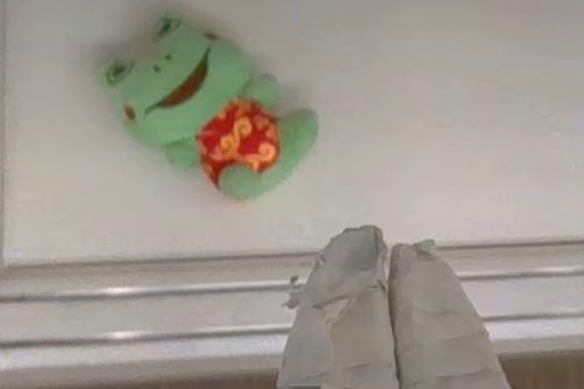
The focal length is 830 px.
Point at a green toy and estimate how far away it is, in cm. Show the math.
Pixel: (197, 104)
Edge pixels: (140, 52), (285, 178)
Apparent size = √((285 - 140)² + (178 - 52)²) = 192 px
Actual size ≈ 17.0 cm
Distance from the camera = focal length × actual size / apparent size = 830 × 17.0 / 192 = 73.5 cm
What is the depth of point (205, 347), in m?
0.756
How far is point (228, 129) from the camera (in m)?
0.729
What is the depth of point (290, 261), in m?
0.776
